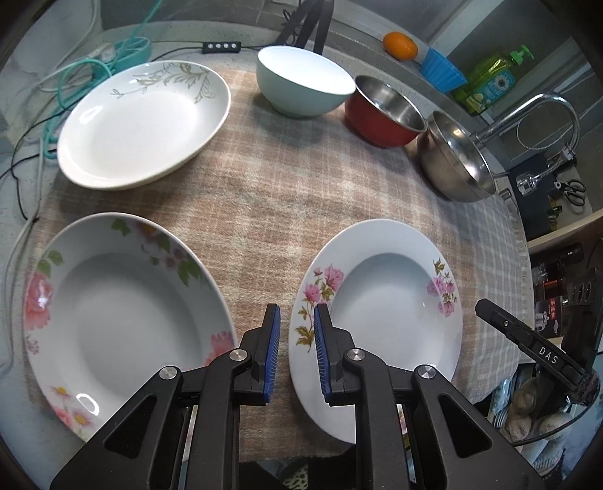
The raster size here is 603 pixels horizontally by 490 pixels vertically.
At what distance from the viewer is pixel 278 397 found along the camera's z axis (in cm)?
15.4

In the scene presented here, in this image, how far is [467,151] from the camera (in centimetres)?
27.8

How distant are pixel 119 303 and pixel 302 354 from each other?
139mm

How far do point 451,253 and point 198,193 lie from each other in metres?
0.31

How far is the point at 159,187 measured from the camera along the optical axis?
16.4 centimetres

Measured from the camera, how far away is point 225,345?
126 millimetres

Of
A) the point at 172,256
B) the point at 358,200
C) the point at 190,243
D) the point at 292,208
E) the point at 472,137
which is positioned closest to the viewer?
the point at 172,256

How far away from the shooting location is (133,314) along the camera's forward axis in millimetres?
134

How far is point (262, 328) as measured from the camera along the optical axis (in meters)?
0.10

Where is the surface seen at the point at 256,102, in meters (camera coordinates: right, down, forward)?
(-0.047, -0.167, 0.222)

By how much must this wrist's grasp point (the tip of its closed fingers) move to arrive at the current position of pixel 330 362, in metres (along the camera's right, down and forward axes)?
(0.012, 0.005, -0.055)

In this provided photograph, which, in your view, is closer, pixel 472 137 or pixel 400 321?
pixel 400 321

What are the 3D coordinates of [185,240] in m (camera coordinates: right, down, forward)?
(-0.085, -0.007, 0.162)

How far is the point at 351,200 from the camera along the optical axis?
22.1 centimetres

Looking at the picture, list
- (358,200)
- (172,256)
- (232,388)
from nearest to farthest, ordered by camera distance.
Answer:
1. (232,388)
2. (172,256)
3. (358,200)

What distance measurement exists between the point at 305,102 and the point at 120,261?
207 mm

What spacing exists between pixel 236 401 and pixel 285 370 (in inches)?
4.13

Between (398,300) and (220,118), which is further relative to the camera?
(398,300)

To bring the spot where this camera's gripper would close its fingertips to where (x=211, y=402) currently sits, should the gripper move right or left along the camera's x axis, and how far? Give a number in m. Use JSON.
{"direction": "left", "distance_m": 0.025}

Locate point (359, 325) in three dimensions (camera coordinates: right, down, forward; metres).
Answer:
(0.053, 0.065, 0.185)

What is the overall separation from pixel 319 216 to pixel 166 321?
0.506 feet

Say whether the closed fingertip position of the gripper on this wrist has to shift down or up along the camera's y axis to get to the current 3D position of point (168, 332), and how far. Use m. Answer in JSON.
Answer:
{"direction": "down", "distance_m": 0.024}

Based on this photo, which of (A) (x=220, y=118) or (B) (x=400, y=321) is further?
(B) (x=400, y=321)

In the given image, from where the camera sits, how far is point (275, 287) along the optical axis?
0.18 metres

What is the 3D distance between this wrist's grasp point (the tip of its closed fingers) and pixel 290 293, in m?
0.05

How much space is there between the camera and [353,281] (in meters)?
0.18

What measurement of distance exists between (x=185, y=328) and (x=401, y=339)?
18.7cm
